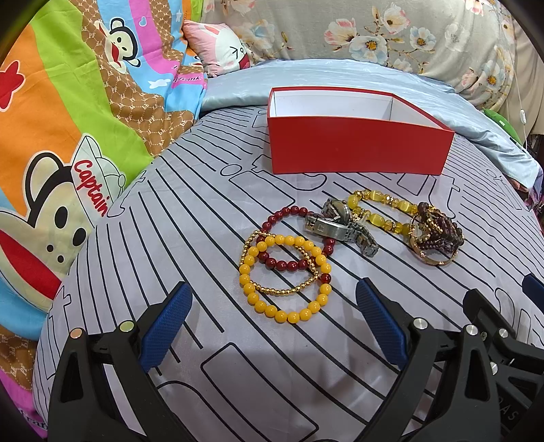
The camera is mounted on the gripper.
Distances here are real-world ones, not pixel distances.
spatial distance the spot at <354, 71> to the spot at <271, 176>:
87.0 centimetres
camera-to-spot at <211, 156> distance:
27.1 centimetres
the spot at <354, 71> depth from viewpoint:
71.2 centimetres
shallower of the spot at <265, 95> and the spot at <267, 210>:
The spot at <267, 210>
the spot at <271, 176>-the spot at <158, 129> closer to camera:
The spot at <271, 176>
the spot at <418, 290> depth estimate:
12.0 centimetres
